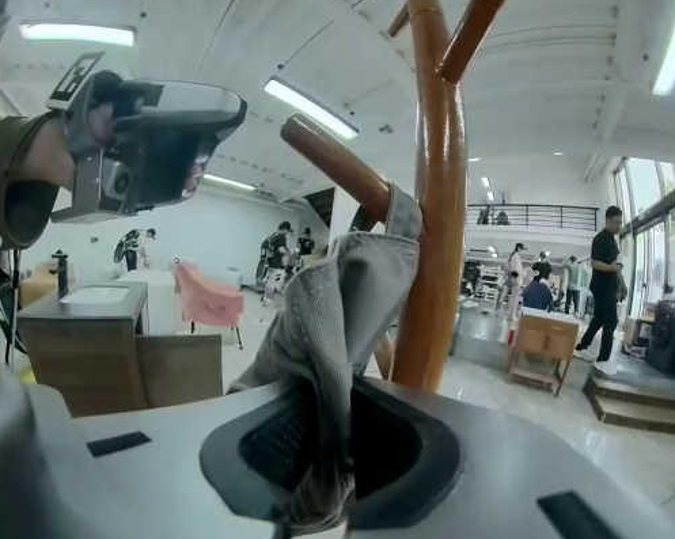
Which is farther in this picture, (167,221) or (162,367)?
(167,221)

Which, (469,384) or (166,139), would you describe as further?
(469,384)

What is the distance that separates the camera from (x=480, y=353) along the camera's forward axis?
86.86 inches

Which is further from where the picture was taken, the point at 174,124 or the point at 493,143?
the point at 493,143

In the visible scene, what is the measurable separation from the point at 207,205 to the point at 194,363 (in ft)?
16.333

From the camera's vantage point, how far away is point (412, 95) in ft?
5.229

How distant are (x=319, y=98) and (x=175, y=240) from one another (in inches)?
174.01

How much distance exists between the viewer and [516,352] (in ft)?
5.993

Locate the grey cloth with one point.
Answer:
(341, 295)

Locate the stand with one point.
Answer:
(442, 228)

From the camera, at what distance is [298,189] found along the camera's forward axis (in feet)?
15.776

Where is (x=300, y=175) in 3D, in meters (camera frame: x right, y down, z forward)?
(-0.818, -2.105, 4.350)

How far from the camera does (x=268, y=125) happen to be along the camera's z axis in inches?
99.43

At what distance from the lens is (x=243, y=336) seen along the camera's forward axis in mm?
2288

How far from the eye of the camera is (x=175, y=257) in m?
4.193

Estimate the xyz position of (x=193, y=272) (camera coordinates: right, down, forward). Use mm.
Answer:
(-1404, 21, 1764)

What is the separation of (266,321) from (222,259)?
2899 millimetres

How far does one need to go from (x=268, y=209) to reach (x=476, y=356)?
5709 mm

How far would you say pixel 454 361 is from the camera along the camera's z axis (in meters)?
2.327
